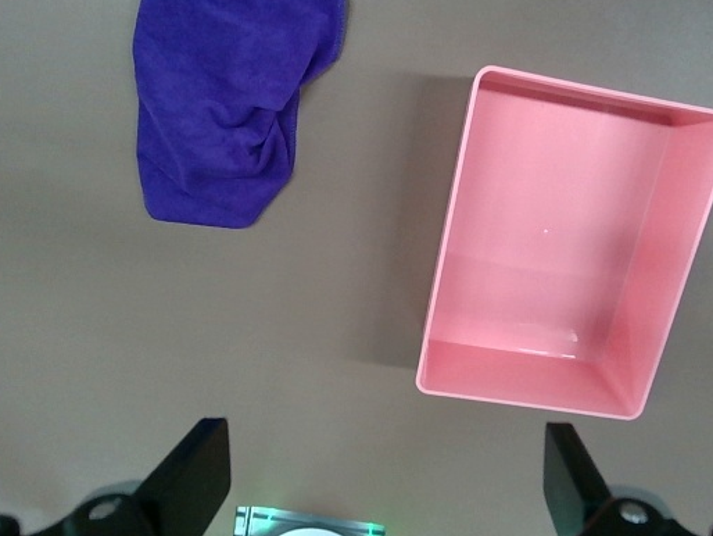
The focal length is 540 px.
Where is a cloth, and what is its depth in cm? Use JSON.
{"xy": [228, 43], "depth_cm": 52.6}
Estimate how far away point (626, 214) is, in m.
0.60
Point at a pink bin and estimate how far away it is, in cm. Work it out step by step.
Pixel: (586, 185)
Edge pixels: (445, 226), (687, 275)
Apparent size = √((687 - 445)² + (275 - 226)²) = 247 px
Real size ≈ 25.1 cm
Distance = focal length · real size / apparent size = 540 · 25.1 / 247 = 54.9 cm
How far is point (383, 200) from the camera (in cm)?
58.4
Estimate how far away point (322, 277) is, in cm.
60.8
